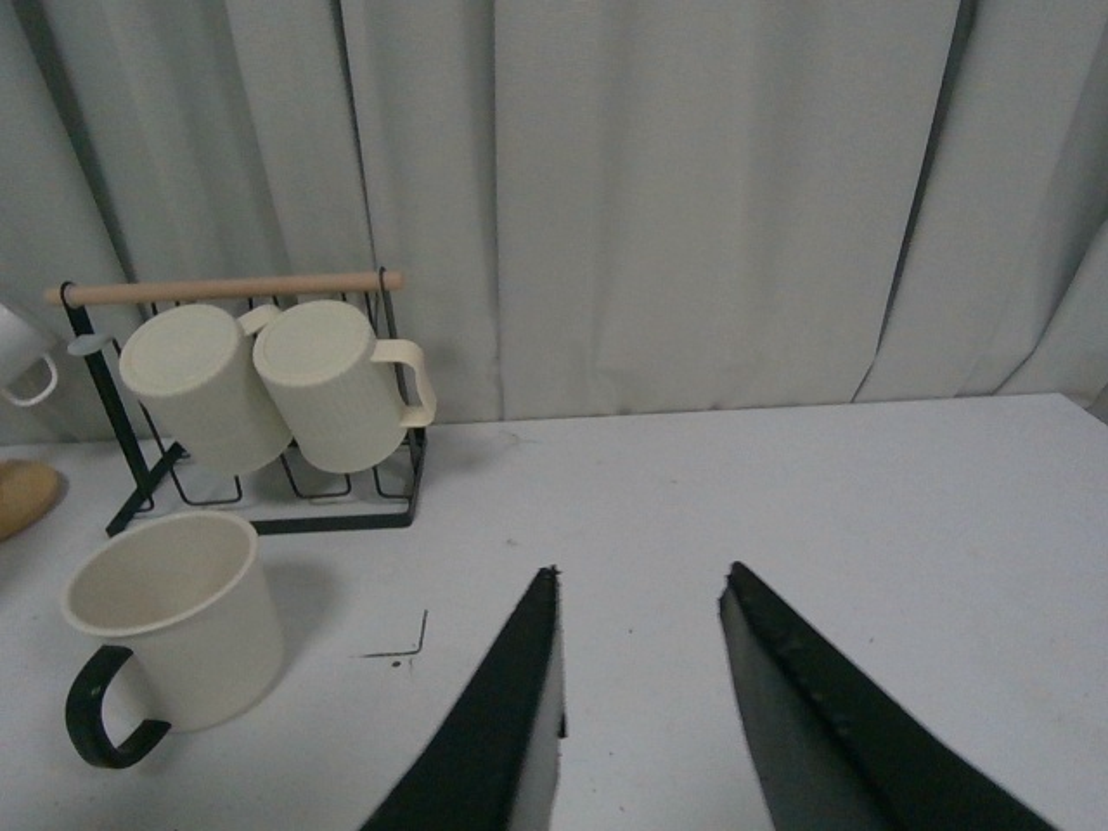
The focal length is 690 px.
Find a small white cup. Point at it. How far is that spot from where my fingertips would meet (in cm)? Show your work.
Where the fingertips would meet: pixel (609, 578), depth: about 10.0 cm
Small white cup: pixel (324, 367), depth: about 41.9 cm
Ahead = object depth - fingertip depth = 41.9 - 10.0 = 31.9 cm
Right of the fingertips: about -14.8 cm
Down from the fingertips: about -5.7 cm
Straight-line distance = sqrt(ahead^2 + right^2 + down^2) = sqrt(31.9^2 + (-14.8)^2 + (-5.7)^2) = 35.6 cm
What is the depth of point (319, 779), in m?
0.350
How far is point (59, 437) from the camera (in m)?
0.629
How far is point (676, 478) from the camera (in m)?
0.571
